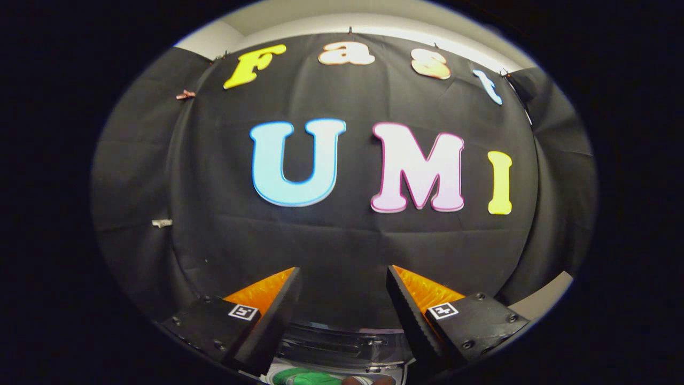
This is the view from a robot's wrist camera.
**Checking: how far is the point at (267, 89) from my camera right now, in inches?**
Close to 19.5 in.

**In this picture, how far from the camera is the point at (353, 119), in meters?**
0.502 m.

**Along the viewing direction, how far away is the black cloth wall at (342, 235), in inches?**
Somewhere near 20.3 in.

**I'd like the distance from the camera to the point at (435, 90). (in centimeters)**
The camera is 48.7 cm from the point at (435, 90).

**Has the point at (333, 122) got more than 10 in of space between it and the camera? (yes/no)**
Yes

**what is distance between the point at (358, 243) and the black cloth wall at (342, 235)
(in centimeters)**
Roughly 5.7 cm in a straight line.

